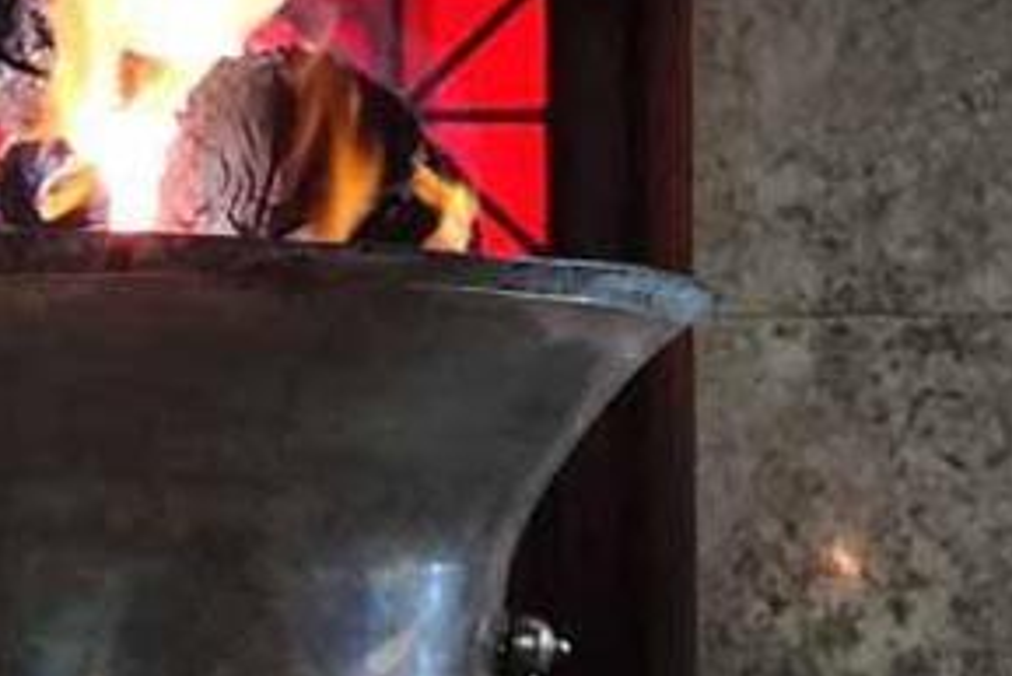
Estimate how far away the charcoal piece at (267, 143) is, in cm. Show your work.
Endpoints: (175, 146), (424, 146)
True size: about 18.7 cm
Size in the image = 424 - 175 = 249 px
Focal length: about 3760 px
Depth = focal length * true size / size in the image = 3760 * 18.7 / 249 = 282.4 cm
